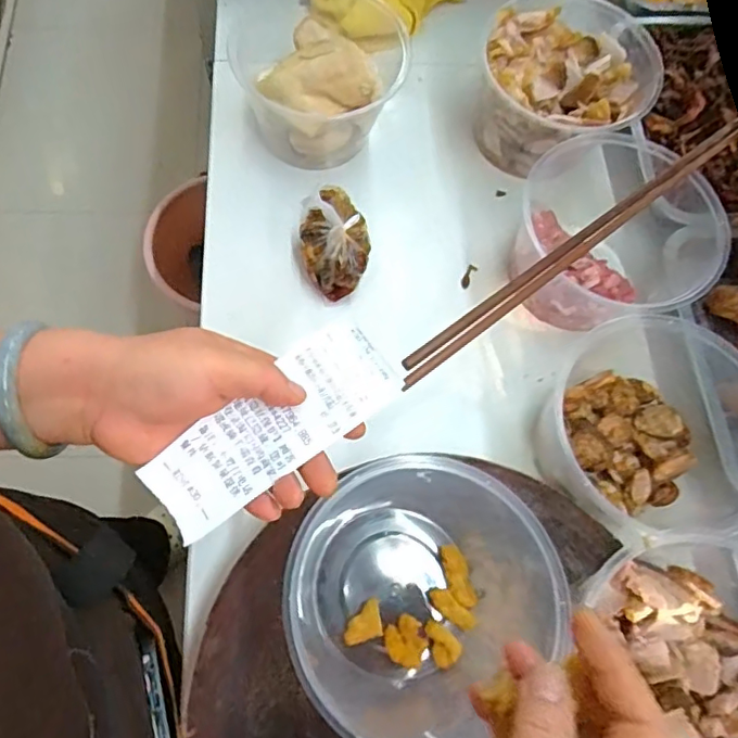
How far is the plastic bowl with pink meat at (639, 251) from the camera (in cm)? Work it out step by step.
Endpoints: (515, 233), (730, 233)
Physical span ≈ 20.3 cm
Span in pixels = 730 - 515 = 215 px
Focal length ≈ 610 px
Depth = focal length × physical span / span in pixels = 610 × 20.3 / 215 = 57.6 cm
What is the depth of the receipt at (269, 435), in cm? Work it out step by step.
Endpoints: (162, 506), (379, 349)
Physical span ≈ 15.1 cm
Span in pixels = √((379 - 162)² + (506 - 349)²) = 268 px
Depth = focal length × physical span / span in pixels = 610 × 15.1 / 268 = 34.4 cm
